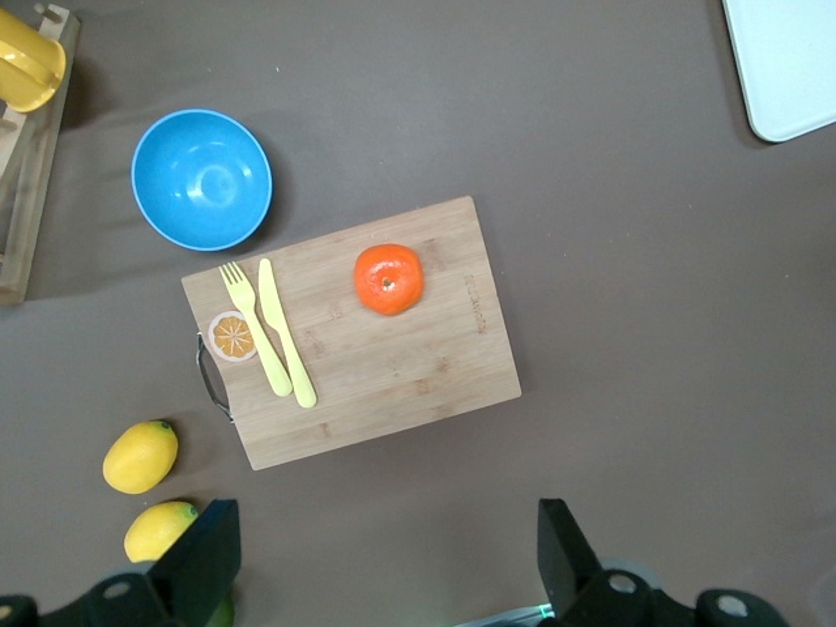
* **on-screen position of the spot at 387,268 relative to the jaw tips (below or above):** above
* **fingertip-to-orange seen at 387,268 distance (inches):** 14
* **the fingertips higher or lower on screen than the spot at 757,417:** lower
